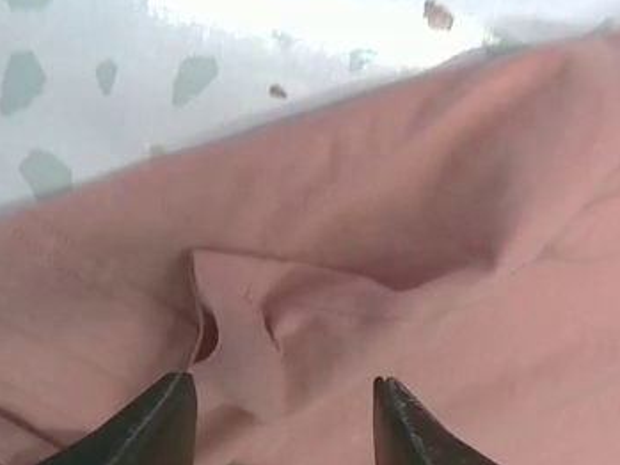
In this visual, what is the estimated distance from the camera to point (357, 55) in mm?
201

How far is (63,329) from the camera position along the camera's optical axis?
0.195 meters

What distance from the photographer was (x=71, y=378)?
200 millimetres

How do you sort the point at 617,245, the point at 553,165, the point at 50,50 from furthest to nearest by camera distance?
1. the point at 617,245
2. the point at 553,165
3. the point at 50,50

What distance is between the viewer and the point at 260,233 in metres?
0.205

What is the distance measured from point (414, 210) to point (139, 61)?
91 mm

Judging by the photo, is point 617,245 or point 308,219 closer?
point 308,219

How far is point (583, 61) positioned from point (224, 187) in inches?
4.40

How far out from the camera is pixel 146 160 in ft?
0.629

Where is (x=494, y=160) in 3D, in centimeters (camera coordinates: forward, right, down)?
(20.5, 5.4, -2.1)

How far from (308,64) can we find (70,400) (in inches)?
4.68

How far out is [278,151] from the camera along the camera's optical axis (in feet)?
0.658

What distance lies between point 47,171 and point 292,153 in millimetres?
67

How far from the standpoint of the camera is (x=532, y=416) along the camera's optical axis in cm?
25.1

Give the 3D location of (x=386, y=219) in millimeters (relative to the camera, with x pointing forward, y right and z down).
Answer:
(215, 24, -4)

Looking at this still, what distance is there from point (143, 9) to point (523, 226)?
119 mm

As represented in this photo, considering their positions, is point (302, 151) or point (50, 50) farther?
point (302, 151)

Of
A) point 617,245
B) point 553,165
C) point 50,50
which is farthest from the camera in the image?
point 617,245

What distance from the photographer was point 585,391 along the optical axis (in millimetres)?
255

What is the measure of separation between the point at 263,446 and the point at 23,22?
0.465 feet

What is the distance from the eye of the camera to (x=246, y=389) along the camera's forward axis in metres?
0.202

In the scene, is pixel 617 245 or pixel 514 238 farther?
pixel 617 245

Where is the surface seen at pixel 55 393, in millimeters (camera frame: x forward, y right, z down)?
(199, -74, 47)
